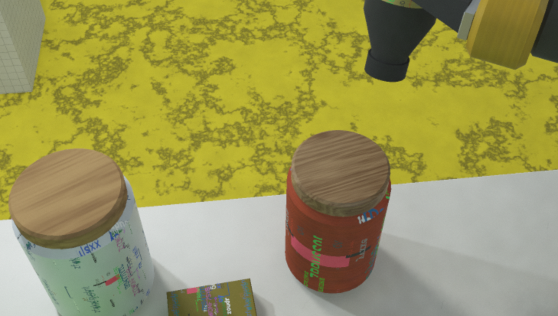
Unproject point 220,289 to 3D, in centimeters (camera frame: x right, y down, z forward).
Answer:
(-4.5, 10.1, 50.2)

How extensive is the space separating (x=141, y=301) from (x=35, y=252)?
11.1 cm

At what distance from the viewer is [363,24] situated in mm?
1821

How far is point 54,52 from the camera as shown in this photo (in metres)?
1.737

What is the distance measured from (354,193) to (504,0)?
0.156 meters

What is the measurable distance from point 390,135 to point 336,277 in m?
1.092

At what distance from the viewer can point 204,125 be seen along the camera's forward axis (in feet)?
5.154

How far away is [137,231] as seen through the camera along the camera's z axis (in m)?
0.461

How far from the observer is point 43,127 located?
1.564 metres

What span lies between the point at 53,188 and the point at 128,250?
0.067 m

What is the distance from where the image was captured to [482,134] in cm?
155.9

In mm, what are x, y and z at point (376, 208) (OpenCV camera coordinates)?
(68, 35, 449)

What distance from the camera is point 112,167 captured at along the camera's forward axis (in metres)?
0.443

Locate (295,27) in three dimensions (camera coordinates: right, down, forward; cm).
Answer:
(4.7, -36.6, 181.1)

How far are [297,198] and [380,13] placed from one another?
137 millimetres

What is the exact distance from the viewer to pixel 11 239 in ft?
1.818

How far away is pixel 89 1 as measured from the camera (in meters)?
1.878

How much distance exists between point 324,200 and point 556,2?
18.5 centimetres
